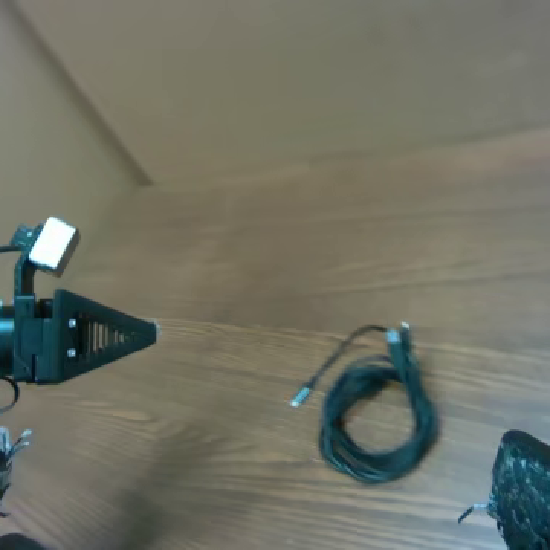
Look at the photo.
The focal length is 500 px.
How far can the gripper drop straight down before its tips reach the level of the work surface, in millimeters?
406 mm
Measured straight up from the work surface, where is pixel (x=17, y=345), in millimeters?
322 mm
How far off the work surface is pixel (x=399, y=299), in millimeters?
0 mm
